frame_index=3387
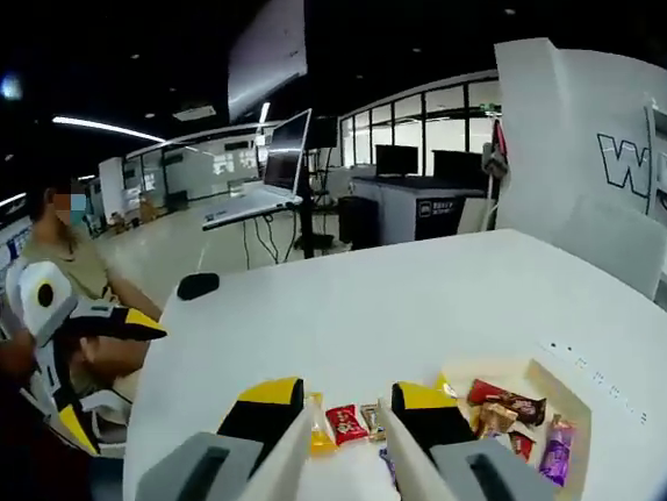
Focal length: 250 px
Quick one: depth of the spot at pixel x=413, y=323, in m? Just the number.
0.34
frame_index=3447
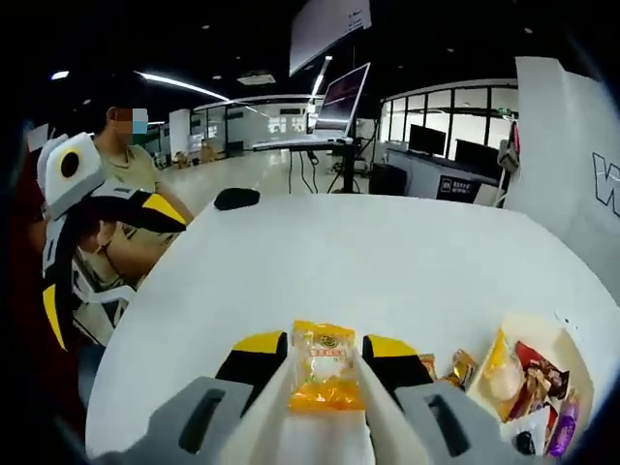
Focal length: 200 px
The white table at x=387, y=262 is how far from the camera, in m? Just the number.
0.25
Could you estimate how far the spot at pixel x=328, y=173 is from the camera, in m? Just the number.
4.27
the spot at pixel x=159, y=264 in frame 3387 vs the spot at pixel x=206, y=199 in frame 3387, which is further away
spot at pixel x=206, y=199 in frame 3387
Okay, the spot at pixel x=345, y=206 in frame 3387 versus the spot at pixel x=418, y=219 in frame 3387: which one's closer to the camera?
spot at pixel x=418, y=219 in frame 3387
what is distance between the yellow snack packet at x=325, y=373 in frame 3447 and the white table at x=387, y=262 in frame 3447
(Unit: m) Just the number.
0.17
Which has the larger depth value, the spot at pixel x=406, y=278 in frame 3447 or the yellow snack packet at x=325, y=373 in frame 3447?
spot at pixel x=406, y=278 in frame 3447
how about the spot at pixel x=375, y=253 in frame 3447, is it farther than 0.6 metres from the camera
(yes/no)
No
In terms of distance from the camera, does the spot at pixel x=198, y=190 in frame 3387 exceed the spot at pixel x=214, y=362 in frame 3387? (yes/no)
Yes
